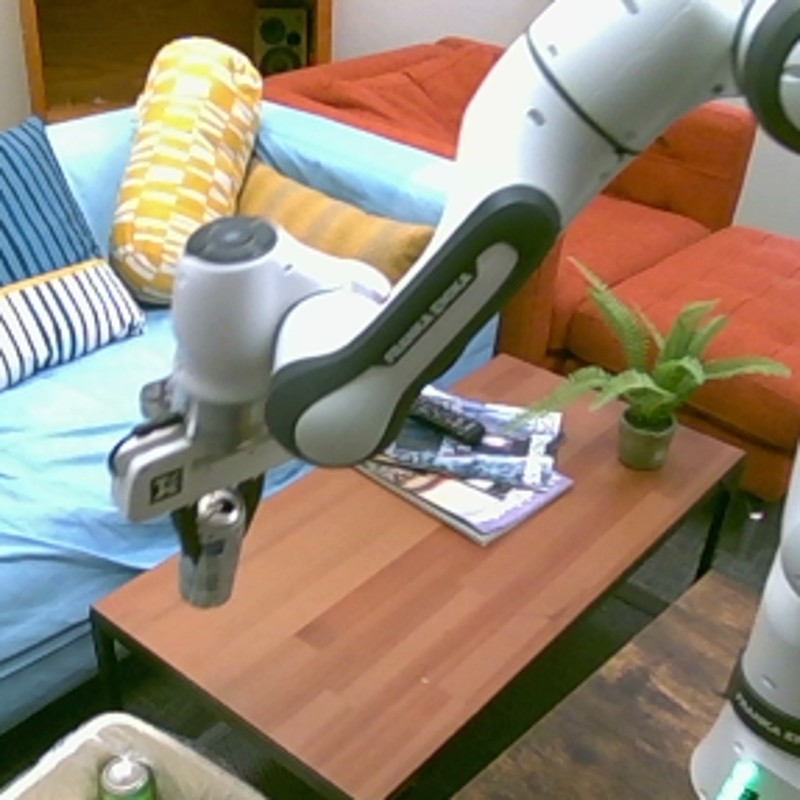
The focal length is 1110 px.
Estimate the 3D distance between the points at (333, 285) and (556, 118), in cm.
21.9
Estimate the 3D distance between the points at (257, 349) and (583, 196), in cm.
27.4
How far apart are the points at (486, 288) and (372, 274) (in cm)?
16.0
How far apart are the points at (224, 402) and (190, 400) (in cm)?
3.2
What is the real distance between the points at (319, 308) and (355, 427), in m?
0.107
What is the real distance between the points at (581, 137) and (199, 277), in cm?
29.4
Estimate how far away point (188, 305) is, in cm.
85.5
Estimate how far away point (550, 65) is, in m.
0.730
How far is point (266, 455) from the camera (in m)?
1.008
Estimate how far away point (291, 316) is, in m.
0.861
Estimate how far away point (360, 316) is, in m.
0.835
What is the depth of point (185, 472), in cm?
95.7
